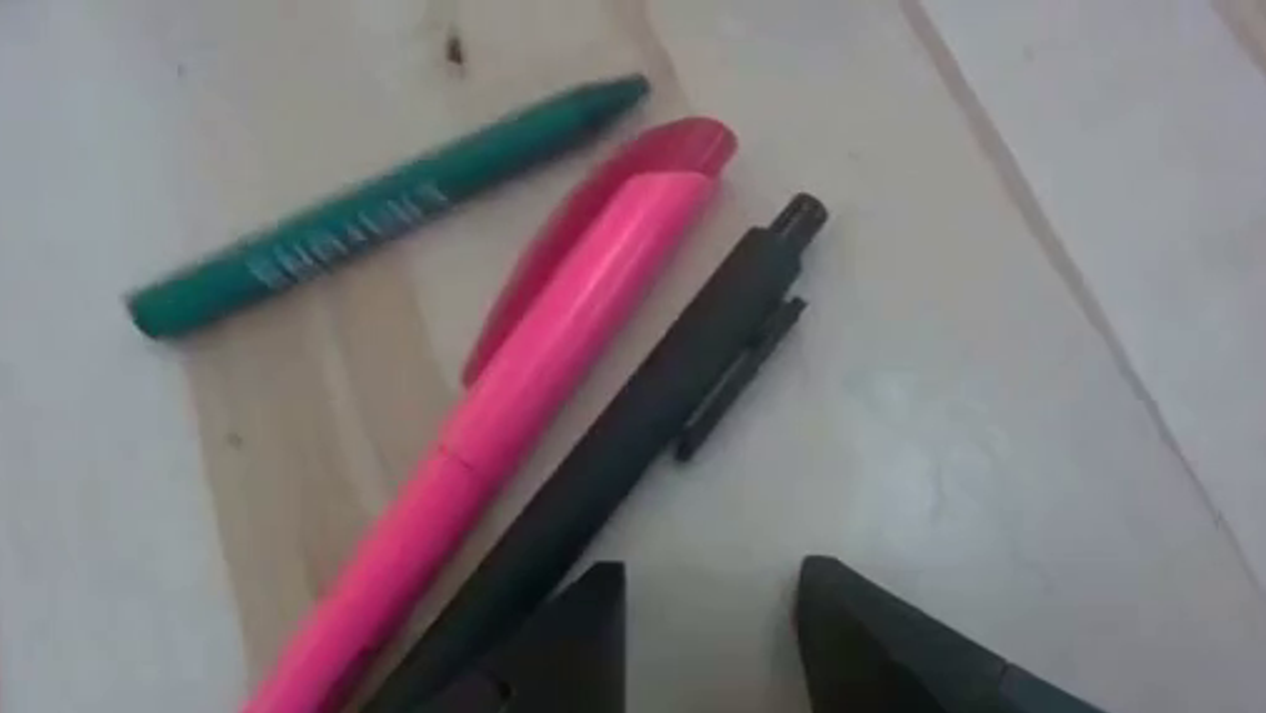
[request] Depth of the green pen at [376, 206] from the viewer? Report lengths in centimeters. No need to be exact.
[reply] Maybe 13 cm.
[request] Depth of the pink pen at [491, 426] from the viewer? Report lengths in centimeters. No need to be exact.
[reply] Maybe 11 cm.
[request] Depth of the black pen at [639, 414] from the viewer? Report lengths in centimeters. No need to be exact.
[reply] Maybe 11 cm.
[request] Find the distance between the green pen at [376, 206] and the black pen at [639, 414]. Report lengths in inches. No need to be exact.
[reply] Roughly 2 in in a straight line.
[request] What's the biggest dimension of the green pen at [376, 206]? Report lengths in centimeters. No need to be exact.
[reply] It's about 9 cm long.
